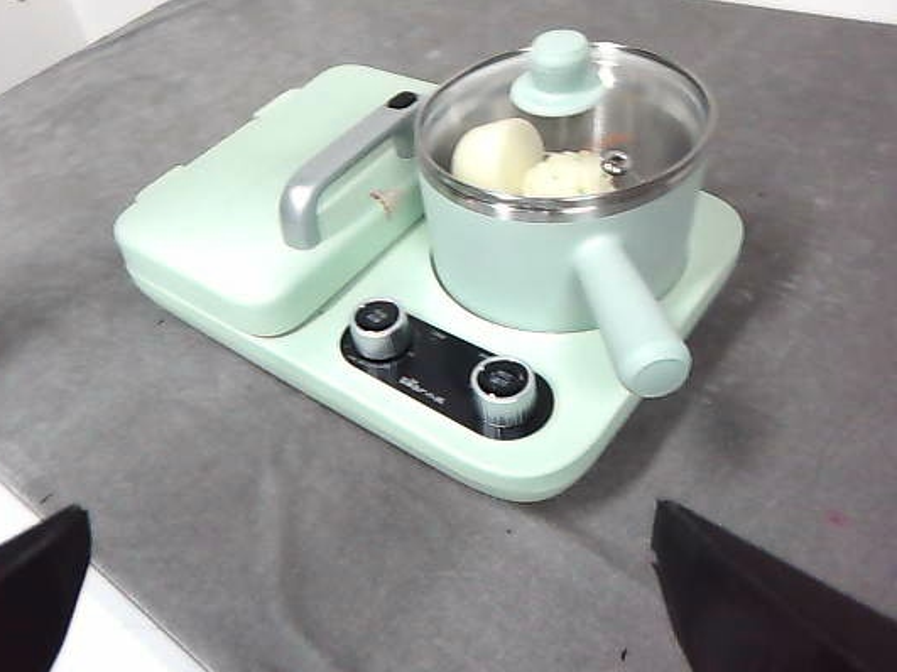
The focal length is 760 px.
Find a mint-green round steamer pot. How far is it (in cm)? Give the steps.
Pixel: (580, 262)
Edges: (422, 197), (691, 223)
Size in the image = √((691 - 422)² + (223 - 197)²) = 270 px
Actual size ≈ 14.5 cm
Depth = focal length · actual size / size in the image = 760 · 14.5 / 270 = 40.8 cm
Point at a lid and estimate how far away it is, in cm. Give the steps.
Pixel: (620, 103)
Edges: (418, 124), (712, 124)
Size in the image = 712 - 418 = 294 px
Actual size ≈ 15.4 cm
Depth = focal length · actual size / size in the image = 760 · 15.4 / 294 = 39.8 cm
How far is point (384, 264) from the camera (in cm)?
49.7
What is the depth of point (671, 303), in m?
0.43
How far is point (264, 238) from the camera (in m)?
0.48
